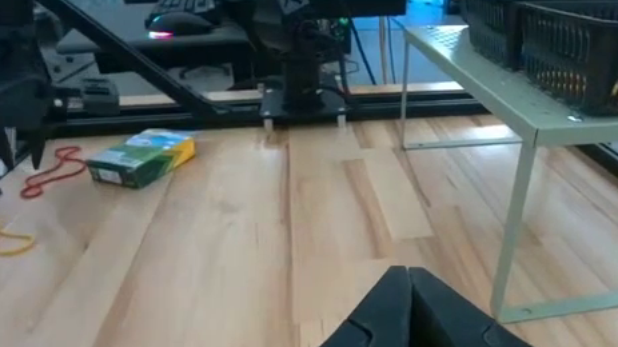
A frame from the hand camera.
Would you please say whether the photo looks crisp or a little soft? A little soft
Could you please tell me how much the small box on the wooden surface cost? Can't tell from the photo
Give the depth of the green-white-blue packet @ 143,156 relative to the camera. 49.4 centimeters
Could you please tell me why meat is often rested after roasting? So it keeps its juices
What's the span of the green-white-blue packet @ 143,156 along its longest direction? 11.6 centimeters
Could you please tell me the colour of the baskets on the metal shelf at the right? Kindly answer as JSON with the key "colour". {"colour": "black"}
